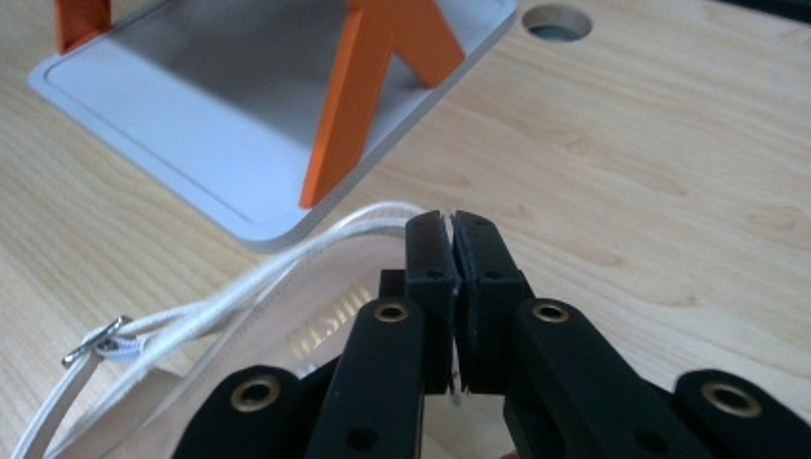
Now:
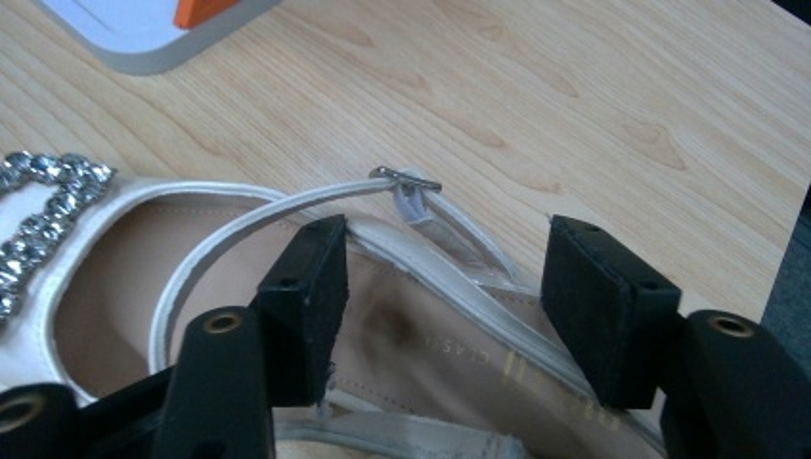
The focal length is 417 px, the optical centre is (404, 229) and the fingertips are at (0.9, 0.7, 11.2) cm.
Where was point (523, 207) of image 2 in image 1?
[659, 328]
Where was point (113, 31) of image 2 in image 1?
[252, 221]
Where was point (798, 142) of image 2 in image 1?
out of view
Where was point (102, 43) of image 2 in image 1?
[243, 233]
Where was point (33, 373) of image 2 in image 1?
out of view
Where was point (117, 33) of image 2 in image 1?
[255, 222]
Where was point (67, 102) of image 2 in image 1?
[217, 286]
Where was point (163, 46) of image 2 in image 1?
[293, 228]
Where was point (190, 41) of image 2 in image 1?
[312, 216]
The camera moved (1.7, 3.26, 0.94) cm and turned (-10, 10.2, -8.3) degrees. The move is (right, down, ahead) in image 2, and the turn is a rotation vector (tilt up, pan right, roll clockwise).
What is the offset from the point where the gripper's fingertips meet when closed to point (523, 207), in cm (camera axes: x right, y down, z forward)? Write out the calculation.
Same point in image 1: (659, 328)
Lens distortion: small
Without the rotation = (659, 328) rotated by (10, -10.2, 8.3) degrees = (551, 275)
Parallax in y = 275 - 207 = 68 px
Pixels from centre = 275 - 229 = 46 px
Depth = (focal length * move down - pixels from centre * move ahead) / parallax = (417 * 3.26 - 46 * 0.94) / 68 = (1359.42 - 43.24) / 68 = 1316.18 / 68 = 19.4 cm
Right of the camera = (x - centre x) * depth / focal length = (523 - 404) * 19.4 / 417 = 5.5 cm
Down from the camera = (y - centre y) * depth / focal length = (207 - 229) * 19.4 / 417 = -1.0 cm
Offset = (right, down, depth) - fingertips = (5.5, -1.0, 19.4) - (0.9, 0.7, 11.2) = (4.6, -1.7, 8.2) cm
Between the fingers? no
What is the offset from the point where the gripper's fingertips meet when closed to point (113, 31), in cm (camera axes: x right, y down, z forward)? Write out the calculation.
Same point in image 1: (252, 221)
Lens distortion: small
Without the rotation = (252, 221) rotated by (10, -10.2, 8.3) degrees = (165, 113)
Parallax in y = 113 - 31 = 82 px
Pixels from centre = 113 - 229 = -116 px
Depth = (focal length * move down - pixels from centre * move ahead) / parallax = (417 * 3.26 - (-116) * 0.94) / 82 = (1359.42 - (-109.04)) / 82 = 1468.46 / 82 = 17.9 cm
Right of the camera = (x - centre x) * depth / focal length = (113 - 404) * 17.9 / 417 = -12.5 cm
Down from the camera = (y - centre y) * depth / focal length = (31 - 229) * 17.9 / 417 = -8.5 cm
Offset = (right, down, depth) - fingertips = (-12.5, -8.5, 17.9) - (0.9, 0.7, 11.2) = (-13.4, -9.2, 6.7) cm
Between the fingers? no
